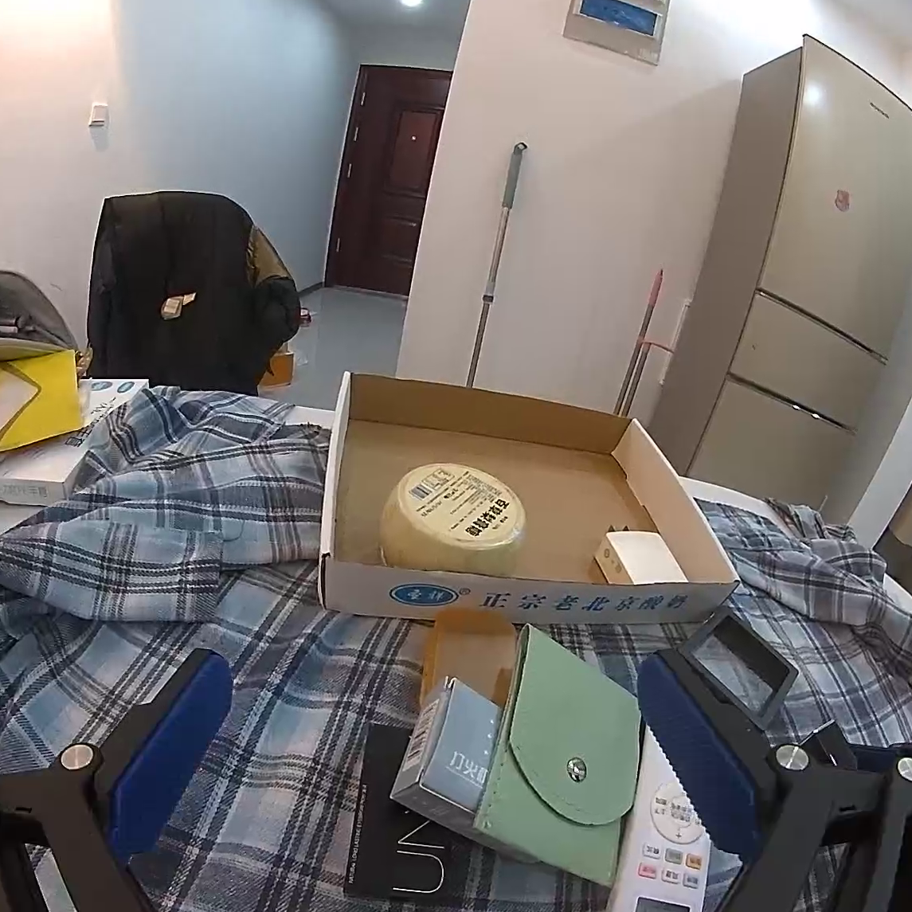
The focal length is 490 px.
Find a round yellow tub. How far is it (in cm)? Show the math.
Pixel: (453, 518)
Endpoints: (382, 513), (525, 522)
Span in pixels = √((525 - 382)² + (522 - 513)²) = 143 px
True span ≈ 6.8 cm
Depth = focal length · true span / span in pixels = 490 · 6.8 / 143 = 23.3 cm
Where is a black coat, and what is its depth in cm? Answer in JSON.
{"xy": [182, 291], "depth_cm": 111.7}
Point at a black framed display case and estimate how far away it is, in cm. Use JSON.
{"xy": [744, 674], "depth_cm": 24.1}
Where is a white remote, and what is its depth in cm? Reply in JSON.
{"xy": [656, 873], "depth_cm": 12.9}
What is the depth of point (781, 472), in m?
1.173
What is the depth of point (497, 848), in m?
0.135
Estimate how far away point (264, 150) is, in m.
2.237
